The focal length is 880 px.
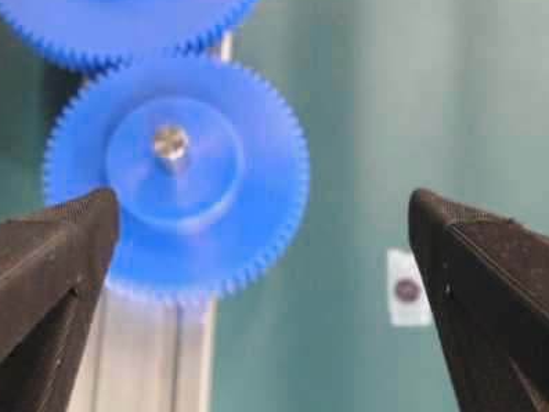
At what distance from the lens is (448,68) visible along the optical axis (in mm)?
399

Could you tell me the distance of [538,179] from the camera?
0.377 metres

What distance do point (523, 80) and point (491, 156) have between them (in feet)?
0.141

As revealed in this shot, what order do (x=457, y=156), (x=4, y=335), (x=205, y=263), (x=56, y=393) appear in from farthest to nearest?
(x=457, y=156)
(x=205, y=263)
(x=56, y=393)
(x=4, y=335)

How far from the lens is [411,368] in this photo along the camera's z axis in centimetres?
34.6

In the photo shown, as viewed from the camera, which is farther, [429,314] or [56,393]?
[429,314]

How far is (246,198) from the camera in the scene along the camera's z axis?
32.5 cm

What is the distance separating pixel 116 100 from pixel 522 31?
0.195 m

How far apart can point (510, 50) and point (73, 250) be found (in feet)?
1.017

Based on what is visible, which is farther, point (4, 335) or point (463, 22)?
point (463, 22)

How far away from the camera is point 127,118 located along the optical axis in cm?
32.3

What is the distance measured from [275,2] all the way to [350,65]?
0.048 metres

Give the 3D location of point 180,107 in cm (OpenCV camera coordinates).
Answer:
(-3.5, -3.6, 32.4)

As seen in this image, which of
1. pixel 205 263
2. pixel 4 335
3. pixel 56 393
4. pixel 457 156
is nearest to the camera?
pixel 4 335

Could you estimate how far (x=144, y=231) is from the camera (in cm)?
32.0

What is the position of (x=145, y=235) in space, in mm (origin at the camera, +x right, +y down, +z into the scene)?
(-46, 11, 320)

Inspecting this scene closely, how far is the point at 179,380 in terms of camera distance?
34.3cm

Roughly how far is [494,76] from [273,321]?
0.500ft

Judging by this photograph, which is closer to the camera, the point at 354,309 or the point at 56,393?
the point at 56,393

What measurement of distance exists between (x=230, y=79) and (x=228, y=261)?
7.2 centimetres

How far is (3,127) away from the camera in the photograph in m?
0.389

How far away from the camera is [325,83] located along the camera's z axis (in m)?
0.395

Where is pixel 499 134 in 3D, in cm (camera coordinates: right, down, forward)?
(9.9, -3.1, 38.6)
